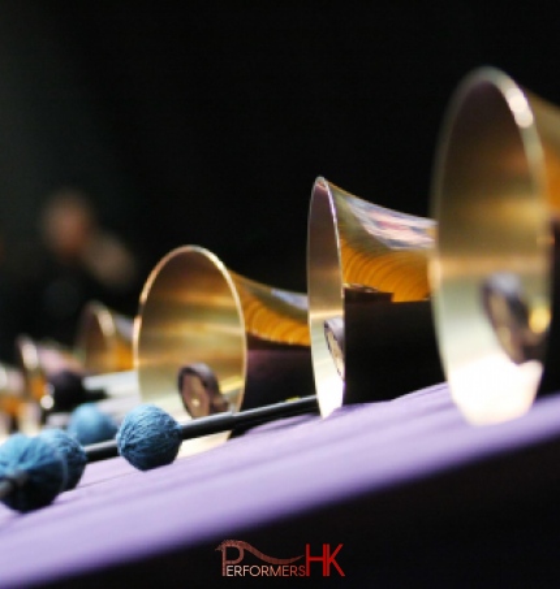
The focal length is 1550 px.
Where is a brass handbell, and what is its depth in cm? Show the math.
Location: (367, 301)
Edge pixels: (354, 196), (378, 399)
Size in pixels = √((378 − 354)² + (399 − 196)²) = 204 px
Real size ≈ 11.0 cm
Distance = focal length × real size ÷ size in pixels = 1550 × 11.0 ÷ 204 = 83.6 cm
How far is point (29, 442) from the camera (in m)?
0.716
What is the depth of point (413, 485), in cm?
50.5
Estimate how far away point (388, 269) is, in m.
0.825
